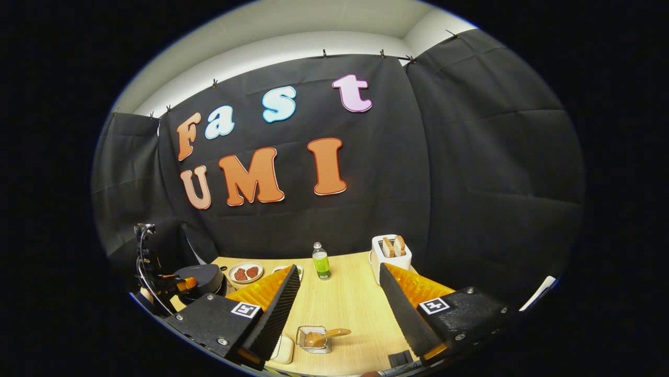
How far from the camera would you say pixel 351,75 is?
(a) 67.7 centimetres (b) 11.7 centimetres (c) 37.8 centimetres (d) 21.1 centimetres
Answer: (a) 67.7 centimetres
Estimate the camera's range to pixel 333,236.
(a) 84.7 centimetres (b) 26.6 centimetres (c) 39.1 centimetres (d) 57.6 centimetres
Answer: (a) 84.7 centimetres
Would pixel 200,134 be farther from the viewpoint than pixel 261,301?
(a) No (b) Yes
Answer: (b) Yes
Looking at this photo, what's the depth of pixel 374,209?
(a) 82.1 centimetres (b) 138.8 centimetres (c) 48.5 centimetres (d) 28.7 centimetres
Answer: (a) 82.1 centimetres
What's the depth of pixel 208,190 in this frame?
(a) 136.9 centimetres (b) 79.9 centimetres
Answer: (b) 79.9 centimetres
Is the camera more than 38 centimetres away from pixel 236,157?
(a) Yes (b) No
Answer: (a) Yes
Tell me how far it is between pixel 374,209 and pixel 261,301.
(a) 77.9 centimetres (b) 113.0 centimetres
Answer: (a) 77.9 centimetres
